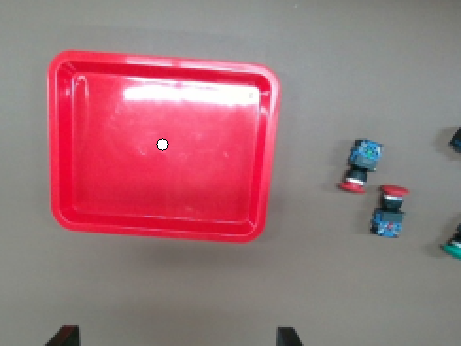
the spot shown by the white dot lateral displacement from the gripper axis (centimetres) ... left: 5
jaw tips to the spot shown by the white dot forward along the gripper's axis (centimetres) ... 37
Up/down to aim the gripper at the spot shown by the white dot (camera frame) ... up
